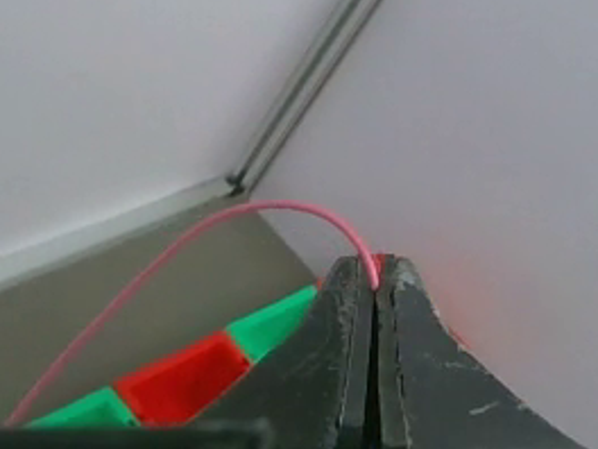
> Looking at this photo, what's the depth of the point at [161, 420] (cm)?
76.3
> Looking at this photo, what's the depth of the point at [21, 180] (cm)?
74.3
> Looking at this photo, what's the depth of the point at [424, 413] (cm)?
8.2
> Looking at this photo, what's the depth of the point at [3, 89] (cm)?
63.3
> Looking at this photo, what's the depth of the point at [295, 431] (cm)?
7.9
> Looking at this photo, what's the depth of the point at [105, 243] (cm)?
88.1
